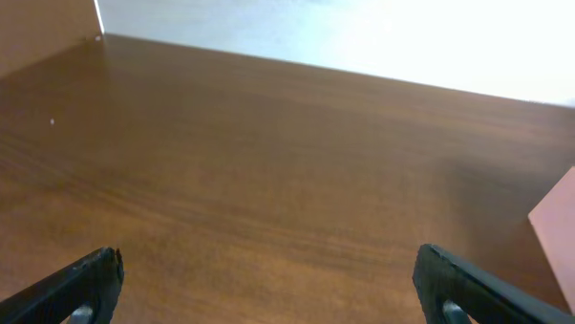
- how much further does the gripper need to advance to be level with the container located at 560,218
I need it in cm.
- 15.7 centimetres
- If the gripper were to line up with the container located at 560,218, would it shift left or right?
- right
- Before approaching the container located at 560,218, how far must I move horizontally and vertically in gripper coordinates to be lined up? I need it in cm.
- right 26.6 centimetres and down 10.6 centimetres
